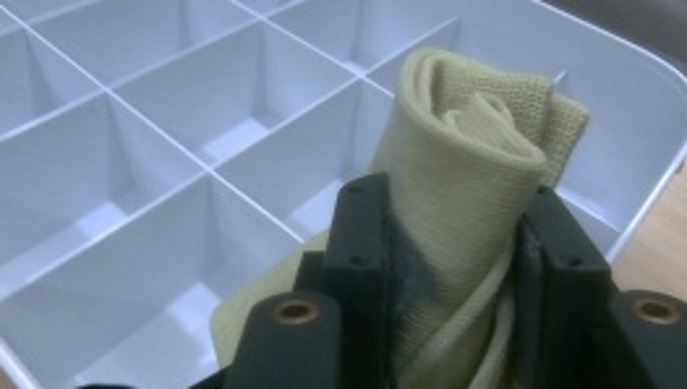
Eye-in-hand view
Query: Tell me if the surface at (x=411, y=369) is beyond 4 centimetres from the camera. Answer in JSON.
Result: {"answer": true}
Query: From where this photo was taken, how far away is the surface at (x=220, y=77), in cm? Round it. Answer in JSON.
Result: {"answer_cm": 27}
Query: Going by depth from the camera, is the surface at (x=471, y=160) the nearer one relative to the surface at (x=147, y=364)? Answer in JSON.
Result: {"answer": true}
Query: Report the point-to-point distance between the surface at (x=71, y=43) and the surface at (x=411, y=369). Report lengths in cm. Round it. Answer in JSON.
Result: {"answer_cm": 25}
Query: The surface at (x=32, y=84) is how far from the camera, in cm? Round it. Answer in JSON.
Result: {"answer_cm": 27}
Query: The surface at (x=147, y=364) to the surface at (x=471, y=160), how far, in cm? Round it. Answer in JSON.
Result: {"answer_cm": 18}
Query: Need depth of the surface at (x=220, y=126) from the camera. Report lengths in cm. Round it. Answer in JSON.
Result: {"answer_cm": 28}
